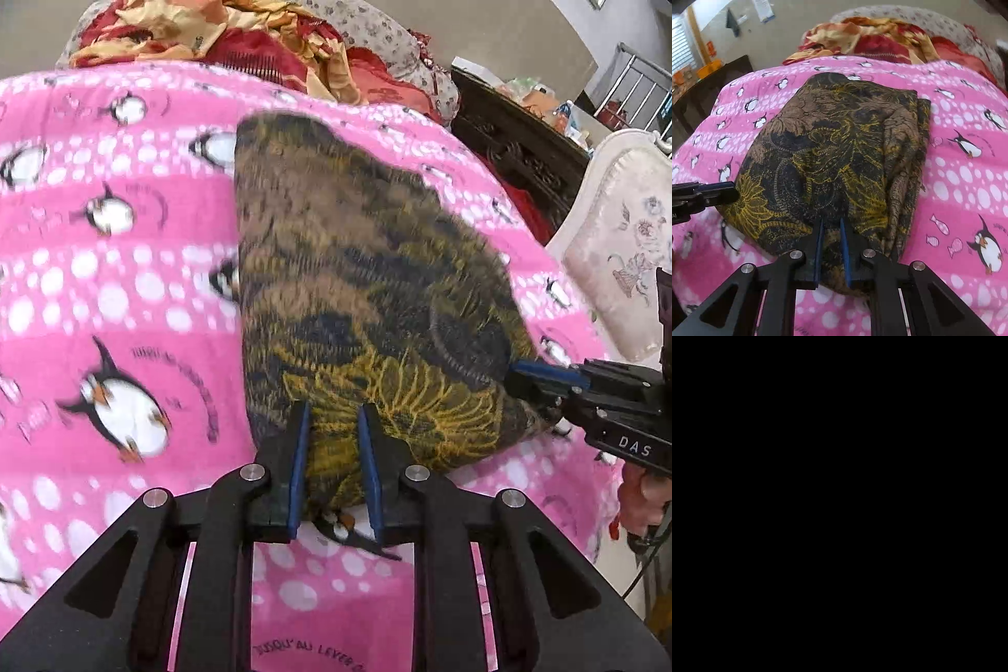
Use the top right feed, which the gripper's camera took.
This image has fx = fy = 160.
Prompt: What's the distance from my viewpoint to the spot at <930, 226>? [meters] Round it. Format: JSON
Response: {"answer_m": 0.12}

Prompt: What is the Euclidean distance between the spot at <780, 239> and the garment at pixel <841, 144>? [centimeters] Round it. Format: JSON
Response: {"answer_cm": 10}

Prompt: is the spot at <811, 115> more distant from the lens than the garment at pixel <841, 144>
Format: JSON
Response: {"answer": true}

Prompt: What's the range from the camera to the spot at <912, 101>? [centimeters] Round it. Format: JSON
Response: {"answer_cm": 20}

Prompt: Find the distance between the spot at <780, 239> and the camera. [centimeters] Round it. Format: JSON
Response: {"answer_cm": 12}

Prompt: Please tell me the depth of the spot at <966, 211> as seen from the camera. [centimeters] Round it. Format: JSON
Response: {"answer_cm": 11}

